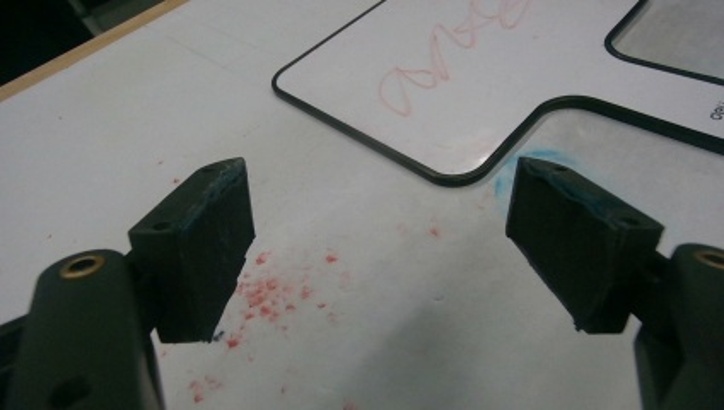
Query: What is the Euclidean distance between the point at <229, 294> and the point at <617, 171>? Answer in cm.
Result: 16.1 centimetres
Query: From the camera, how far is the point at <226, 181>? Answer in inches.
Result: 3.7 inches
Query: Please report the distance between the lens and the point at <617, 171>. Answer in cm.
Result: 15.8 centimetres
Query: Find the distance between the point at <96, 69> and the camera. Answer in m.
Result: 0.316 metres
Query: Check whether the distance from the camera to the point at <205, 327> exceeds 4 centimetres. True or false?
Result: true
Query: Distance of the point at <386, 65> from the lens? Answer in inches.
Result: 9.1 inches
